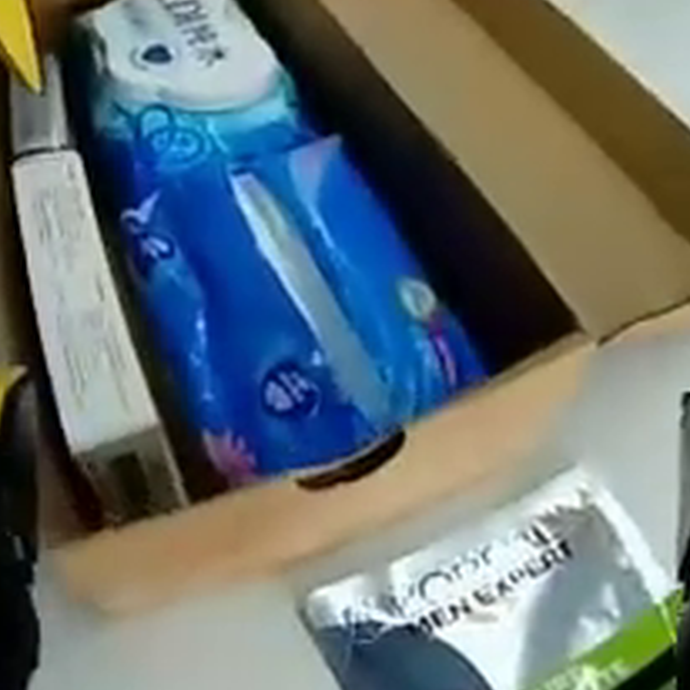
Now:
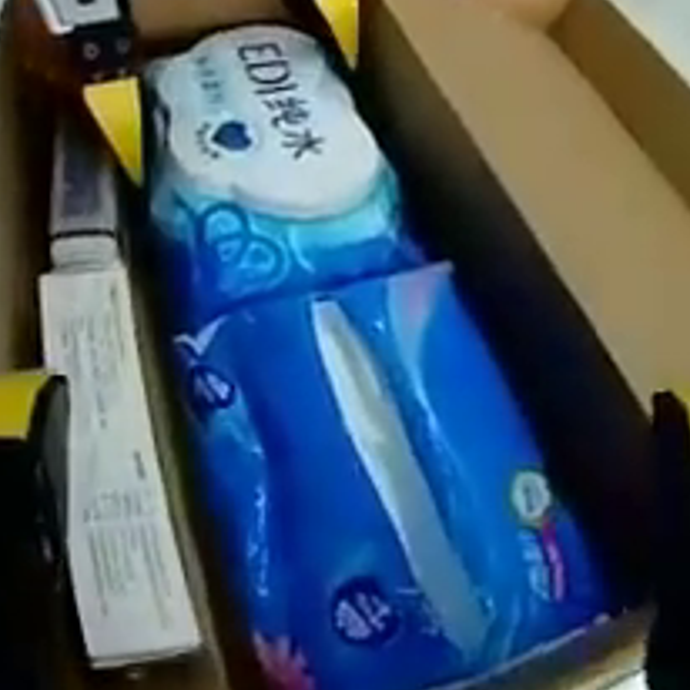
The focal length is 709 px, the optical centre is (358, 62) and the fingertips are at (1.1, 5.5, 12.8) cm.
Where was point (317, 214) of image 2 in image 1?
[228, 106]
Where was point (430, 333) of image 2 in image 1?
[325, 186]
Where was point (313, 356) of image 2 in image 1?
[233, 209]
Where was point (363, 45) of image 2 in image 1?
out of view
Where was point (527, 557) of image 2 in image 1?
[418, 346]
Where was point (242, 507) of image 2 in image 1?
[185, 335]
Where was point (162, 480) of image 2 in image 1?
[119, 305]
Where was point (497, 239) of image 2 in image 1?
[387, 124]
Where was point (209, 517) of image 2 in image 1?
[158, 350]
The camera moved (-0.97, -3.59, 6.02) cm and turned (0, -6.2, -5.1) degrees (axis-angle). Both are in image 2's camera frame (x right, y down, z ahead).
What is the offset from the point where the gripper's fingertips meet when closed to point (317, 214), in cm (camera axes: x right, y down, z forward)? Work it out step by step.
Match in image 1: (228, 106)
Lens distortion: small
Corrected for the turn = (228, 106) rotated by (0, 6.2, 5.1) degrees = (303, 97)
Parallax in y = 97 - 214 = -117 px
Pixels from centre = 97 - 62 = 35 px
Depth = (focal length * move down - pixels from centre * move ahead) / parallax = (709 * (-3.59) - 35 * 6.02) / (-117) = (-2545.31 - 210.7) / (-117) = -2756.01 / (-117) = 23.6 cm
Right of the camera = (x - centre x) * depth / focal length = (317 - 358) * 23.6 / 709 = -1.4 cm
Down from the camera = (y - centre y) * depth / focal length = (214 - 62) * 23.6 / 709 = 5.1 cm
Offset = (right, down, depth) - fingertips = (-1.4, 5.1, 23.6) - (1.1, 5.5, 12.8) = (-2.5, -0.4, 10.8) cm
Between the fingers? no
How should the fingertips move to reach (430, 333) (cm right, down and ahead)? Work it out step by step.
Match in image 1: (325, 186)
Lens distortion: too large to triangulate
Depth ~ 20.1 cm
Right of the camera ~ 2.1 cm
Down from the camera ~ 8.1 cm
Offset = (right, down, depth) - fingertips = (2.1, 8.1, 20.1) - (1.1, 5.5, 12.8) = (1.0, 2.6, 7.3) cm
Between the fingers? no
